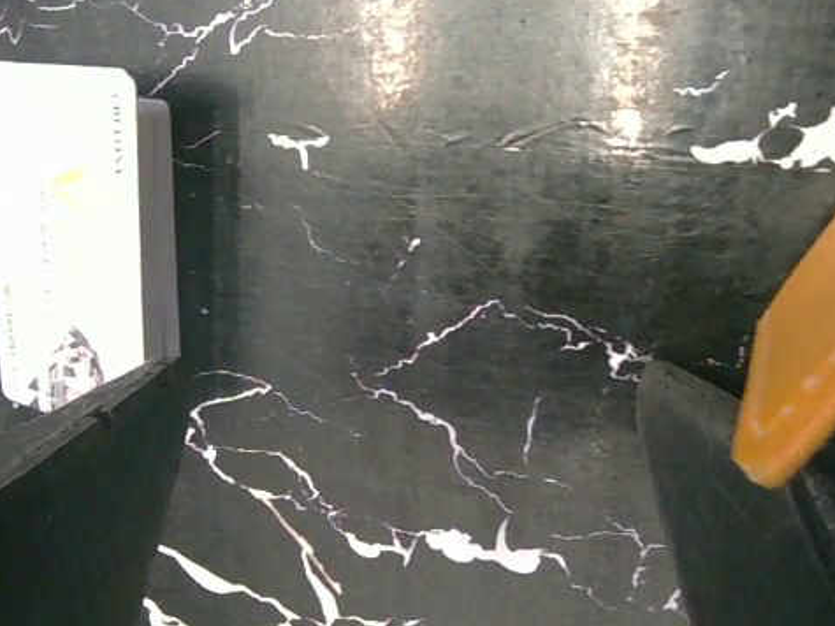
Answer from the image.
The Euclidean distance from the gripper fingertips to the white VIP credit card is 0.110 m.
